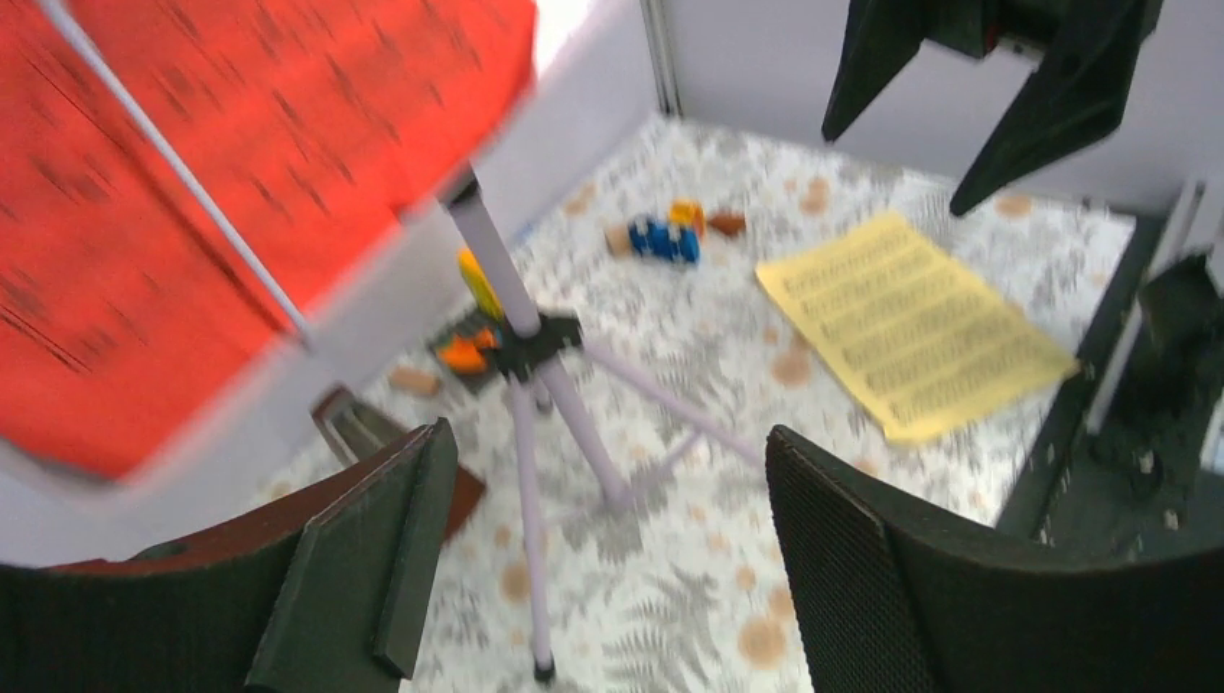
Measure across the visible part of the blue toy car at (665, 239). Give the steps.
Real size ≈ 10.1 cm
Edges: (628, 232), (699, 247)
Apparent size = sqrt((699 - 628)^2 + (247 - 232)^2) = 73 px
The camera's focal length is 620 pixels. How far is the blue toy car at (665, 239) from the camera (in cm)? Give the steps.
Distance = focal length * real size / apparent size = 620 * 10.1 / 73 = 85.8 cm
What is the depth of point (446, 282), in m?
0.88
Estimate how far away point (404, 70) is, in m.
0.21
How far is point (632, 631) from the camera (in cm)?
55.9
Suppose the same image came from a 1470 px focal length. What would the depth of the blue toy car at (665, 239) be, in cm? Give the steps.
Distance = focal length * real size / apparent size = 1470 * 10.1 / 73 = 203.4 cm
